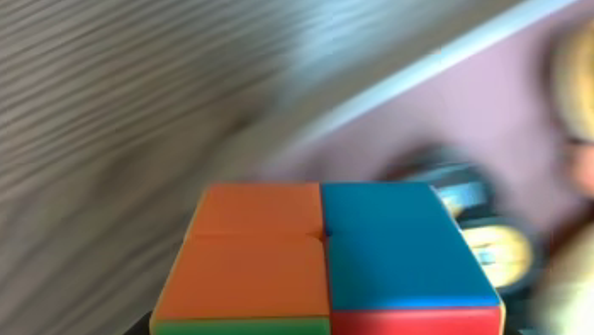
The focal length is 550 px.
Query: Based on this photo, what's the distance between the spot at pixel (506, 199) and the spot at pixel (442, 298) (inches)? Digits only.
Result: 7.1
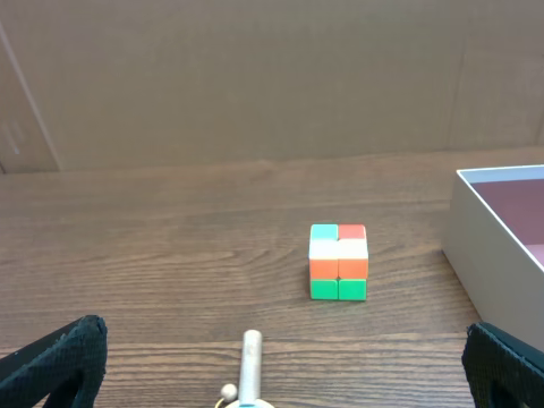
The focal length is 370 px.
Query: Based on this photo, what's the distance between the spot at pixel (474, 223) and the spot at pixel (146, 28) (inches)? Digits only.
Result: 19.0
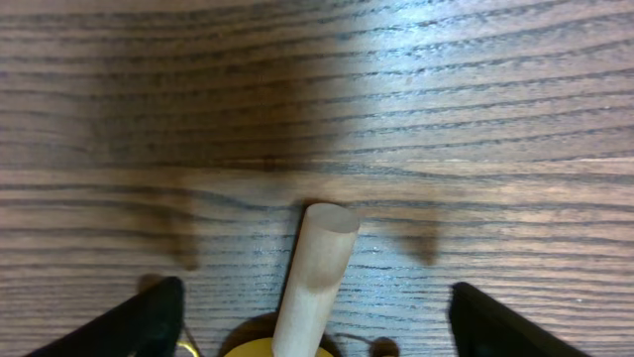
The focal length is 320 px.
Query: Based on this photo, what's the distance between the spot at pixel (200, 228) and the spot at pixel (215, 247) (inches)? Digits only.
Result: 0.3
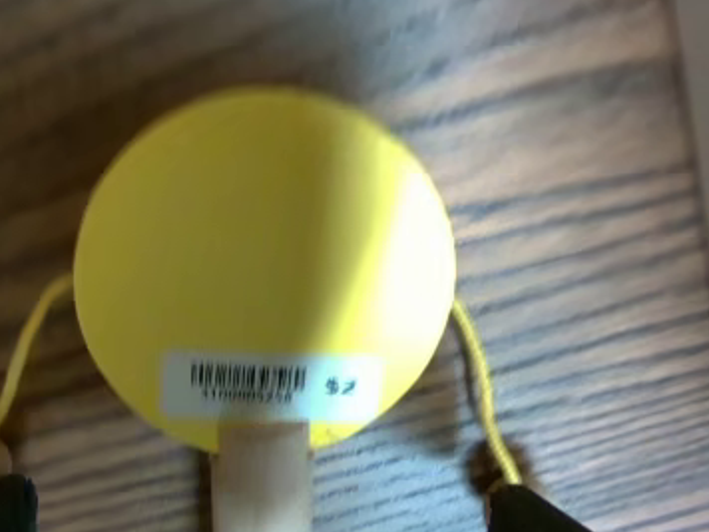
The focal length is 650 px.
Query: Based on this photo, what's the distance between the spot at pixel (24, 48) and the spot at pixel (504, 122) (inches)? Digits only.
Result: 2.5
